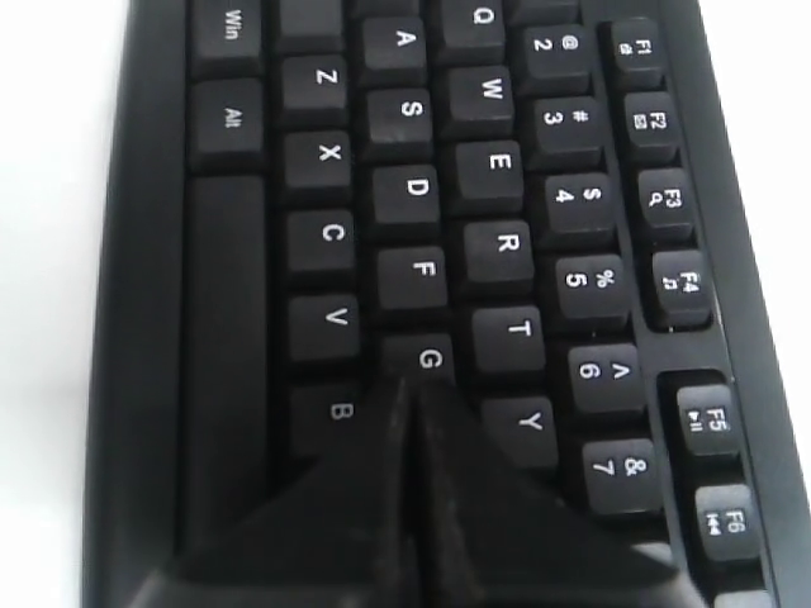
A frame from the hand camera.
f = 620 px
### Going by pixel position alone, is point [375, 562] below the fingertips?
yes

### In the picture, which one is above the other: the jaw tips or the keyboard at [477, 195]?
the keyboard at [477, 195]

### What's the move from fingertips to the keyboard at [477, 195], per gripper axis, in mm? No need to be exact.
right by 15 millimetres, up by 43 millimetres and forward by 33 millimetres

